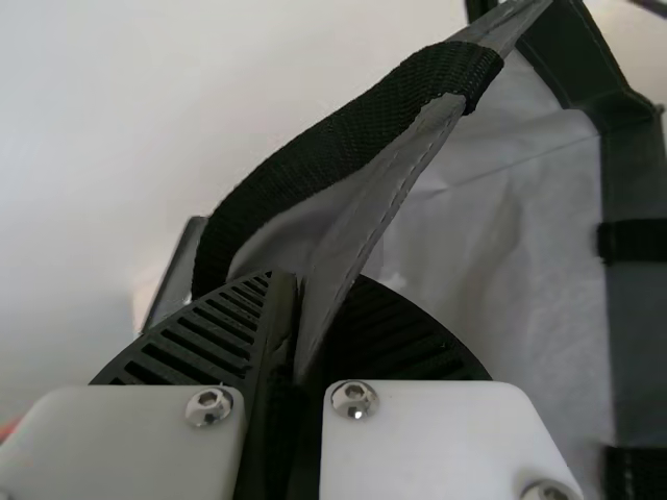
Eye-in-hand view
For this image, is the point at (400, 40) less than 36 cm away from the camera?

No.

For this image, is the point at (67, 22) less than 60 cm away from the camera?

Yes.

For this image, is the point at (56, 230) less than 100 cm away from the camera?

Yes.

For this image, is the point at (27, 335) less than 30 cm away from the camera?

No.

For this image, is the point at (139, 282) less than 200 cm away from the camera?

Yes.

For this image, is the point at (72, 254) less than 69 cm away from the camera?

Yes.

